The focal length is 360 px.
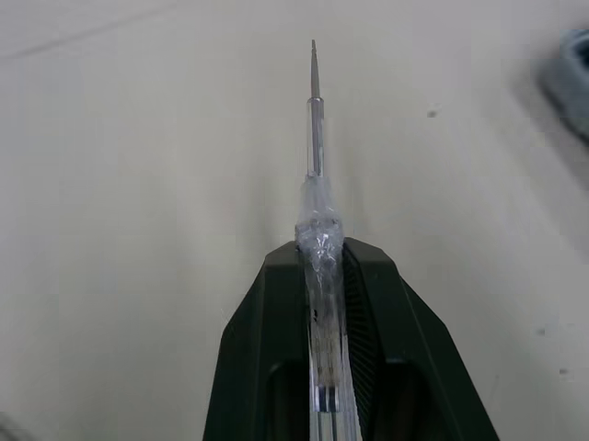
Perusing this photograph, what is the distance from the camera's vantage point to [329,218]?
0.092 m

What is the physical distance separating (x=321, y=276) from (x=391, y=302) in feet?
0.073

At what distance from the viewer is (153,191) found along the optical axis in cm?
16.6

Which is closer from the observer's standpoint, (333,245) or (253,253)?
(333,245)

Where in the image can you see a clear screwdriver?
(317, 231)

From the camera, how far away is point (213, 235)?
156 millimetres

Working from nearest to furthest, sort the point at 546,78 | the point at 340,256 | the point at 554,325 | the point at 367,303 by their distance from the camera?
the point at 367,303 < the point at 340,256 < the point at 554,325 < the point at 546,78

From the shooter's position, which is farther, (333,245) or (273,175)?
(273,175)

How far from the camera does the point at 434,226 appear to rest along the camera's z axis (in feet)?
0.491

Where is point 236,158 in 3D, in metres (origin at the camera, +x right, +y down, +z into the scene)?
(-0.027, -0.030, 0.169)

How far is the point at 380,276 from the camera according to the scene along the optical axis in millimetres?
72

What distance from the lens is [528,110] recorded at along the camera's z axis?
0.164 metres

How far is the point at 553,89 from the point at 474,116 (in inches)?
1.43

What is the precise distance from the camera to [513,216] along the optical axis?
0.487 ft

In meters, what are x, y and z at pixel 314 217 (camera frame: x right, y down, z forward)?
(0.005, -0.001, 0.092)

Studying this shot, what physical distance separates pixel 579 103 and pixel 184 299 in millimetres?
185

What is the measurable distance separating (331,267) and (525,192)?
0.371 ft

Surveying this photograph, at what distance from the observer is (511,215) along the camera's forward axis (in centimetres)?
14.9
